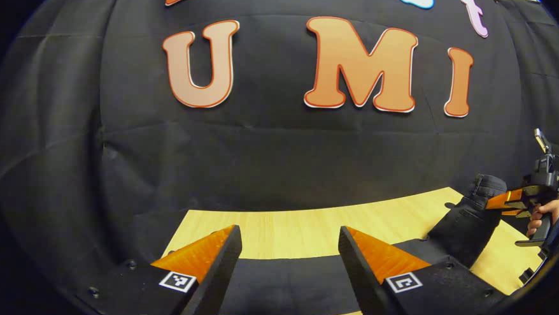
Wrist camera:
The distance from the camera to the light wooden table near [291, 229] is 61.7 cm.
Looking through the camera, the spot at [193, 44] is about 54.2 cm away.
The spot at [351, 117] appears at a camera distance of 59.6 cm.
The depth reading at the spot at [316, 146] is 64.2 cm.
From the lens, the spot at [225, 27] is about 50.6 cm away.
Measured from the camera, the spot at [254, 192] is 72.5 cm away.
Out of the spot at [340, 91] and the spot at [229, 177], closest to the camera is the spot at [340, 91].
